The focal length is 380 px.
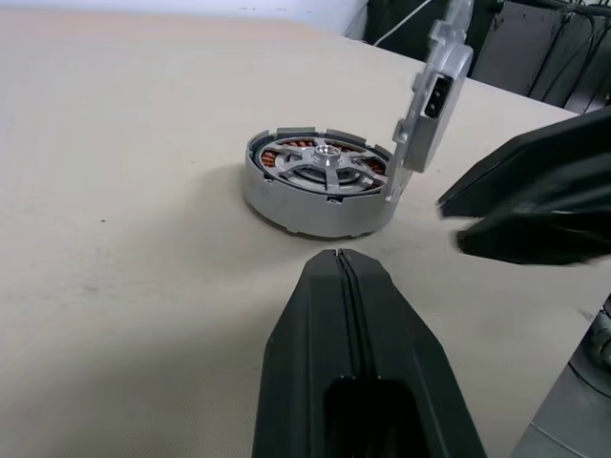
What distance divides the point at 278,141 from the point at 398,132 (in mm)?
85

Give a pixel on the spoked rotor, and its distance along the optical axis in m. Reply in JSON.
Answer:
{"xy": [326, 158], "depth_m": 0.201}

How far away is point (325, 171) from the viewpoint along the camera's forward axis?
196mm

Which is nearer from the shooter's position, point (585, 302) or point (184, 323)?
point (184, 323)

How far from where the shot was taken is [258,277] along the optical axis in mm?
167

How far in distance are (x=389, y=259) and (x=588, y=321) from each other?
95 millimetres

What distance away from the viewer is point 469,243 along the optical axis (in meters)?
0.104

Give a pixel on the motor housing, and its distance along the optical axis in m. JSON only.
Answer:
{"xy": [317, 182], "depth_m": 0.192}

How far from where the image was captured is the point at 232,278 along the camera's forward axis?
6.39 inches

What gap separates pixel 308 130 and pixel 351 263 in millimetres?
164

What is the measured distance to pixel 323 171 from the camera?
0.198m

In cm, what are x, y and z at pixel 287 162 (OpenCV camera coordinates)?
(-0.9, -3.7, 19.8)

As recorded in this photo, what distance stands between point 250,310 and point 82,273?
0.068 meters

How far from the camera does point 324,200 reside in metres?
0.178

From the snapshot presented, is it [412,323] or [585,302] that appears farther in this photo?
[585,302]

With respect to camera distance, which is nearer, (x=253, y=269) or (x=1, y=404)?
(x=1, y=404)

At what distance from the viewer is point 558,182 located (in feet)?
0.315

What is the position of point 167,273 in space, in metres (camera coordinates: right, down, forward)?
(-0.057, 0.017, 0.155)

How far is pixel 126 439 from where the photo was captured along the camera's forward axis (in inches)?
3.95
